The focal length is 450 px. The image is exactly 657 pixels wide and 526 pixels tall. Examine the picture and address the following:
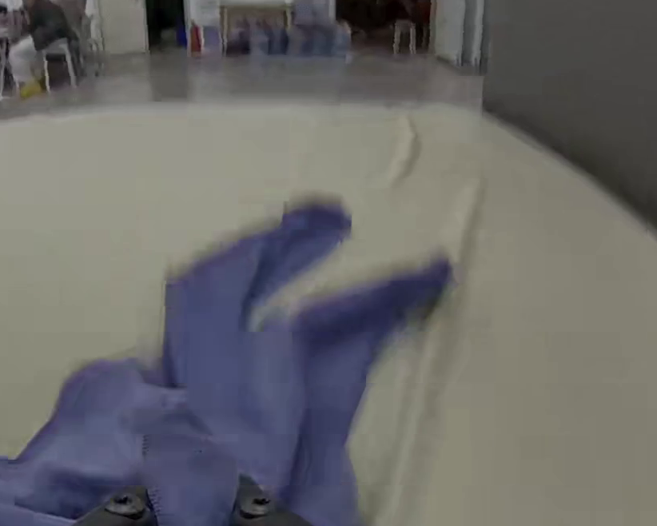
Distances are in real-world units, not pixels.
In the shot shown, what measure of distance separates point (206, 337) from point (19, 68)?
4847 mm

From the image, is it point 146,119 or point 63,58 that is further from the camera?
point 63,58

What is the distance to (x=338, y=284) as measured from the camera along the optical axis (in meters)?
0.457

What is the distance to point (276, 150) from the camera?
79.0 centimetres

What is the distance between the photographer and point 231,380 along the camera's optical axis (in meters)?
0.313

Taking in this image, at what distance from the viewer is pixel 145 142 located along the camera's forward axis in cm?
80.1

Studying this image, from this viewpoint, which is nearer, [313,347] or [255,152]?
[313,347]

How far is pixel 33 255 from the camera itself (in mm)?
448

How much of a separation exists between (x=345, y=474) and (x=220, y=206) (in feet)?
1.323

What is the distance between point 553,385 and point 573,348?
6.5cm

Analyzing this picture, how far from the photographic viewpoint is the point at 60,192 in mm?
599

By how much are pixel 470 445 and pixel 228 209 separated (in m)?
0.409

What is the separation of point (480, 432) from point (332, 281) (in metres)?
0.207

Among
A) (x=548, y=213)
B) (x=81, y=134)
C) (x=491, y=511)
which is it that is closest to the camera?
(x=491, y=511)

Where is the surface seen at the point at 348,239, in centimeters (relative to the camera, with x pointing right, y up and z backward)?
(2.3, 2.7, -53.6)

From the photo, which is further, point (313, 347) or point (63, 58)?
point (63, 58)

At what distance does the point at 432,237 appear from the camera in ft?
1.844

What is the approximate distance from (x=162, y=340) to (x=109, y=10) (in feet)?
23.474

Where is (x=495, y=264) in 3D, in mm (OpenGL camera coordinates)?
(198, -1, -520)

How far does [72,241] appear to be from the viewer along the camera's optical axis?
48.1 centimetres

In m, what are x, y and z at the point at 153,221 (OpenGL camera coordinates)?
(-0.215, 0.053, -0.535)

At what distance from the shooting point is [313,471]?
27.1 centimetres

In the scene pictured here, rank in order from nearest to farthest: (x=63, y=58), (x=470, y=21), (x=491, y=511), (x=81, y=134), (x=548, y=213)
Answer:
(x=491, y=511) → (x=548, y=213) → (x=81, y=134) → (x=63, y=58) → (x=470, y=21)
